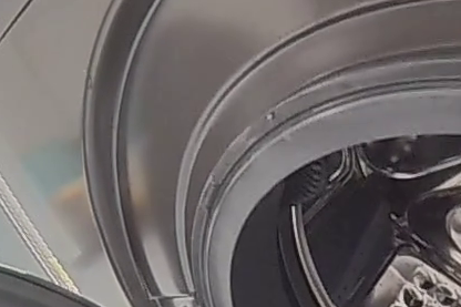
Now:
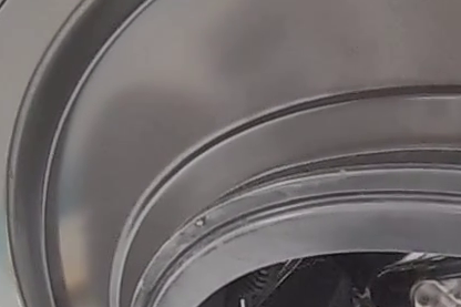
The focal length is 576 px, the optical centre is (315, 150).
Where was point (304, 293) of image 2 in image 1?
[347, 212]
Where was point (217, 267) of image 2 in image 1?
[282, 158]
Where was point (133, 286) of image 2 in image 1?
[201, 184]
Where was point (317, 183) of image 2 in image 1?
[375, 75]
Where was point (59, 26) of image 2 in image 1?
out of view
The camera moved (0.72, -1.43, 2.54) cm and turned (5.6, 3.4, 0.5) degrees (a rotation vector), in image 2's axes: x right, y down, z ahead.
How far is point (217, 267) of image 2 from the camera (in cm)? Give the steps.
Match in image 1: (282, 158)
Lens distortion: small
With the camera's turn undone = (282, 158) rotated by (-5.6, -3.4, -0.5) degrees = (248, 215)
Disparity in y = 215 - 267 = -52 px
Pixels from centre = 215 - 150 = 65 px
Depth = (focal length * move down - pixels from centre * move ahead) / disparity = (576 * (-1.43) - 65 * 2.54) / (-52) = (-823.68 - 165.1) / (-52) = -988.78 / (-52) = 19.0 cm
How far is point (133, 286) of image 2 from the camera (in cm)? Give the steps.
Match in image 1: (201, 184)
Lens distortion: too large to triangulate
Depth by eye: about 21.9 cm
